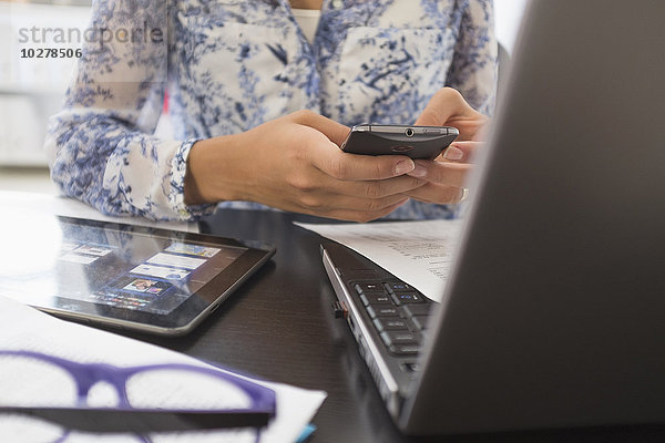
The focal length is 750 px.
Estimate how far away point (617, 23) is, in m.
0.348
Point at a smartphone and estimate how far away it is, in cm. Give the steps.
Location: (399, 140)
Endpoints: (341, 144), (456, 137)
Size in the image = sqrt((456 - 341)^2 + (144 - 137)^2) = 115 px
Real size: about 9.5 cm
Distance = focal length * real size / size in the image = 750 * 9.5 / 115 = 62.0 cm
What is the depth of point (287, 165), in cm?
75.2
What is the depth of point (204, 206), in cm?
82.0
